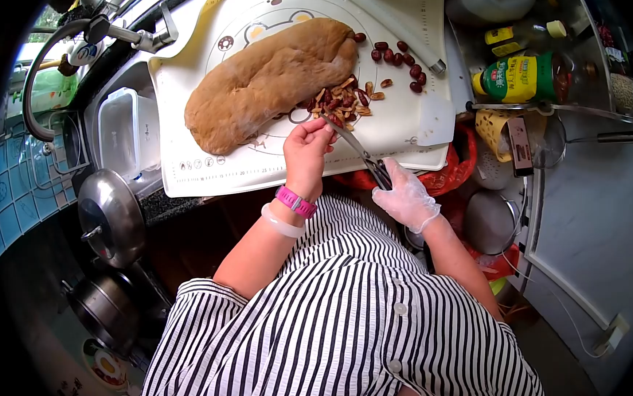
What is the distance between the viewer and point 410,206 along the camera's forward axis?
313 mm

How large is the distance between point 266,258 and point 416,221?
228 millimetres

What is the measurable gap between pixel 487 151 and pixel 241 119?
0.651m

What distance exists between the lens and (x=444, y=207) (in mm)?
896

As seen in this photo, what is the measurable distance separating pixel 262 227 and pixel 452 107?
1.450 ft

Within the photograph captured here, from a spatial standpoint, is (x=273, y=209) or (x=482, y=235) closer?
(x=273, y=209)

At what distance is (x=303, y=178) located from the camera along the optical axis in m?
0.311

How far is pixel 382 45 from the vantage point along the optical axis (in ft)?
1.148

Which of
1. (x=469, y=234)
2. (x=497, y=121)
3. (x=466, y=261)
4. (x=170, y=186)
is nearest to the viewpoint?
(x=466, y=261)

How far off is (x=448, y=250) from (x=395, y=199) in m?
0.116

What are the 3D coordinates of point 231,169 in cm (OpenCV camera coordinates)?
(-17.7, -5.9, 44.1)

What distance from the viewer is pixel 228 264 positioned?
0.313 metres

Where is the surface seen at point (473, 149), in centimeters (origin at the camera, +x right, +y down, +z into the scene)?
(39.5, -12.5, 45.5)

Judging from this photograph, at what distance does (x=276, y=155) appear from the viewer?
43.1 centimetres

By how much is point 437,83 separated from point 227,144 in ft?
1.484

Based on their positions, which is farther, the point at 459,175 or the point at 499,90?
the point at 459,175

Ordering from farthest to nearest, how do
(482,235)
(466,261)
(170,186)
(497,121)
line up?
1. (482,235)
2. (170,186)
3. (497,121)
4. (466,261)

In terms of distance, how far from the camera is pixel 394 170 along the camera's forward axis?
347mm

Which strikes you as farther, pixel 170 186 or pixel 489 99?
pixel 170 186

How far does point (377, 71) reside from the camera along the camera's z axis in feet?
1.251

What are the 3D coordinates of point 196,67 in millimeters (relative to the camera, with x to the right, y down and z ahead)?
(-267, -282, 374)

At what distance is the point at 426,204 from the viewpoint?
12.36 inches

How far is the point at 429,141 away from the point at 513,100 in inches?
8.23
